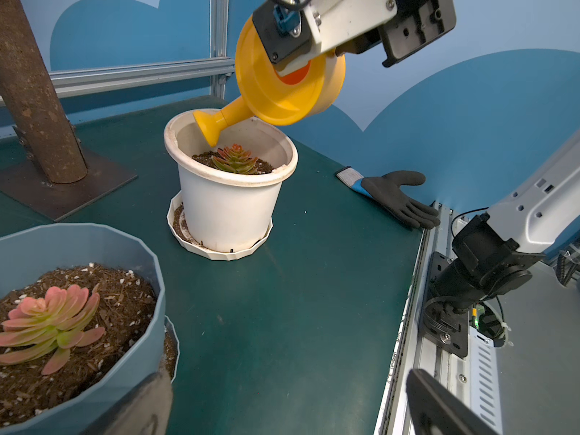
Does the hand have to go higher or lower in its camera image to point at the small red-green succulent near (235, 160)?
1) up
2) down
1
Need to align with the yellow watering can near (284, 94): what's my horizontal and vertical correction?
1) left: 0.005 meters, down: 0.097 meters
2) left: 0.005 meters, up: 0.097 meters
2
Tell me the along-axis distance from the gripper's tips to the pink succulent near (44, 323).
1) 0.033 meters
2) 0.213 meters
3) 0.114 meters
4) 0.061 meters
4
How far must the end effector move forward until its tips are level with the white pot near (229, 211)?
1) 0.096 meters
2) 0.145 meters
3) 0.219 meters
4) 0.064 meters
3
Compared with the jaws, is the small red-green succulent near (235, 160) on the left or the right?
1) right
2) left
2
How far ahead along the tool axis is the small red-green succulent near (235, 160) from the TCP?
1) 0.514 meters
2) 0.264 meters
2
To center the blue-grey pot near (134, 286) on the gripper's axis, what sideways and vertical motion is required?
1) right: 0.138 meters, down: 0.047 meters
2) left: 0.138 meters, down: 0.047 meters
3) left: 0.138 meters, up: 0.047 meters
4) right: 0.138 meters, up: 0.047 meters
2
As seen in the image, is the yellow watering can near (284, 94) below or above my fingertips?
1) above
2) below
1
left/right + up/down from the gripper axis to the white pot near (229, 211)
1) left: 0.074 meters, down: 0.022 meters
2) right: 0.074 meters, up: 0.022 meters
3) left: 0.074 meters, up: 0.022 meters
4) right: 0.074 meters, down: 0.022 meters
1
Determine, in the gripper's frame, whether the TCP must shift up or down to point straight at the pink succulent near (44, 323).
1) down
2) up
1
